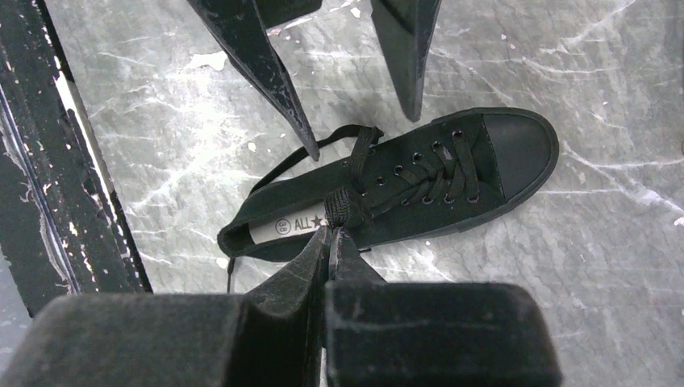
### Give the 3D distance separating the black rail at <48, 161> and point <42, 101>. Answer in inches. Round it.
Point <42, 101> lies at a distance from the black rail at <48, 161> of about 2 in.

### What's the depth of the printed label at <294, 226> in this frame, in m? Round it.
In camera coordinates, the printed label at <294, 226> has a depth of 0.26 m.

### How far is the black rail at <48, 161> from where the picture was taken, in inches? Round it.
The camera is separated from the black rail at <48, 161> by 12 in.

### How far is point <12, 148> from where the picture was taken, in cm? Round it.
The depth of point <12, 148> is 31 cm.

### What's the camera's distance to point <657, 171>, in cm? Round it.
Point <657, 171> has a depth from the camera of 28 cm.

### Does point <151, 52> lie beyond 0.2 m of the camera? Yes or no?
yes

